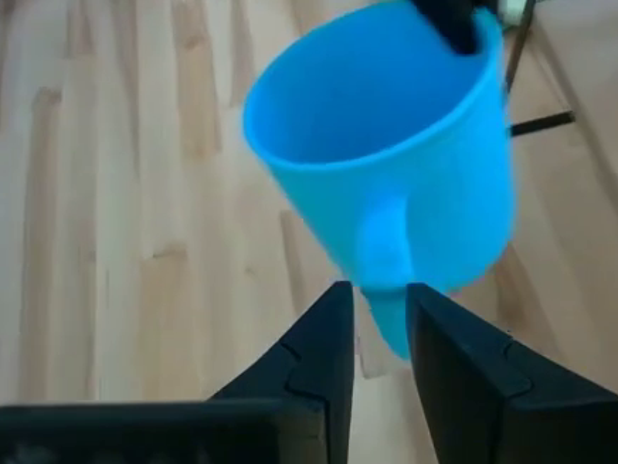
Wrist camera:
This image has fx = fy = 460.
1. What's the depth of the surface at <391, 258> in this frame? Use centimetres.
10.3 cm
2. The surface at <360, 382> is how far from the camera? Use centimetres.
35.4 cm
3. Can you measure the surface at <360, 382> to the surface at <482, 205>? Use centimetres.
24.9 cm
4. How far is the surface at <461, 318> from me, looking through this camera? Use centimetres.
8.3 cm
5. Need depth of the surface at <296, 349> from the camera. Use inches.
2.8 in
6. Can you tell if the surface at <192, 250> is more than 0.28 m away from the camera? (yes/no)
yes
